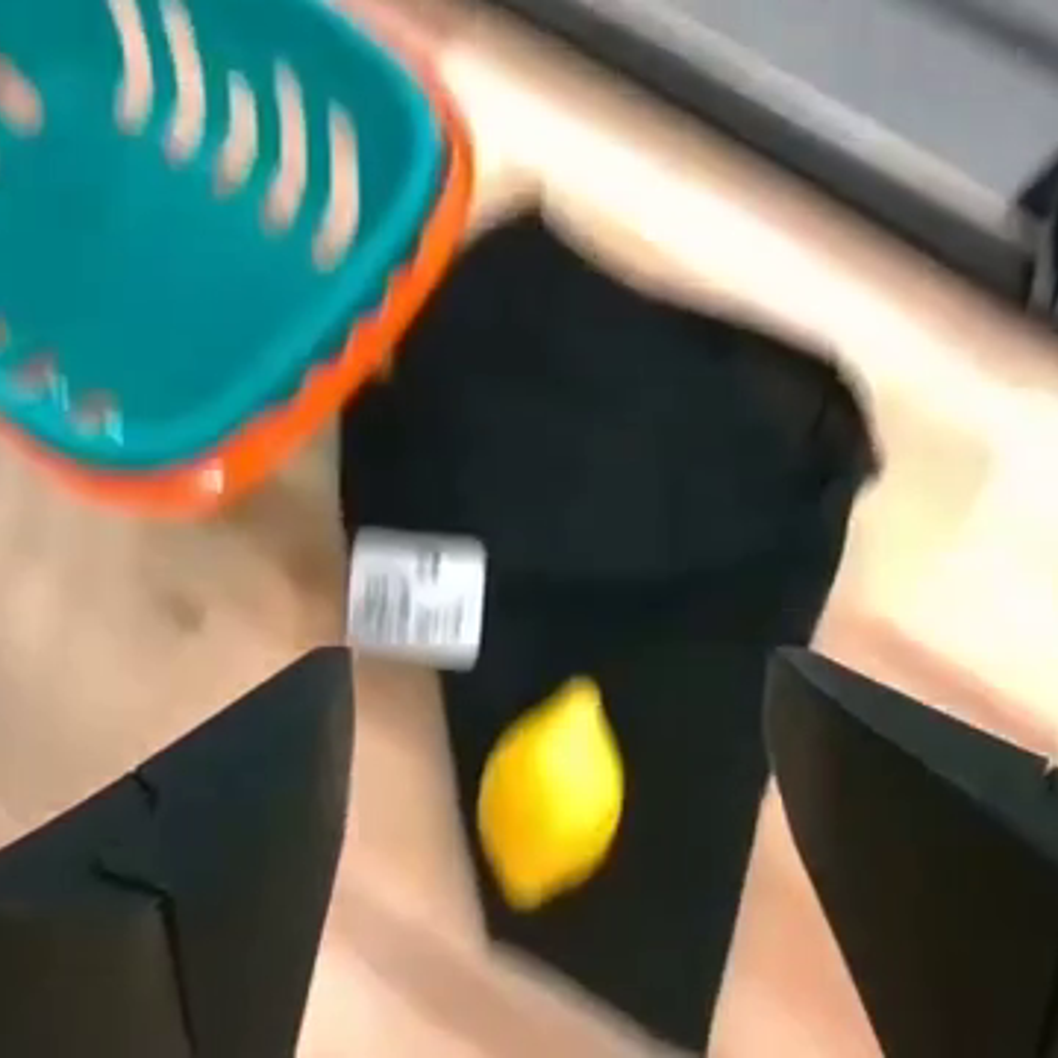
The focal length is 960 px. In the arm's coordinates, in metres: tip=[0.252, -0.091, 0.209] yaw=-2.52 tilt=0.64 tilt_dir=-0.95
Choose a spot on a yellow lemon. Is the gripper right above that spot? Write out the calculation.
Yellow lemon: pixel (548, 792)
Where the gripper would land: (528, 761)
Error right in the picture ≈ 0.007 m
Error up in the picture ≈ -0.010 m
Picture right, in the arm's axes = (cos(yaw), sin(yaw)) = (cos(-2.52), sin(-2.52)) = (-0.813, -0.582)
Picture up, in the arm's axes = (-sin(yaw), cos(yaw)) = (0.582, -0.813)
Move = error right × picture right + error up × picture up = 0.007 × (-0.813, -0.582) + (-0.010) × (0.582, -0.813) = (-0.012, 0.004) m
Target = tip + move = (0.252, -0.091) + (-0.012, 0.004) = (0.240, -0.087) m
Distance to move = √((-0.012)² + 0.004²) = 0.013 m
Lined up (within 0.02 m)? 0.013 < 0.02, so yes
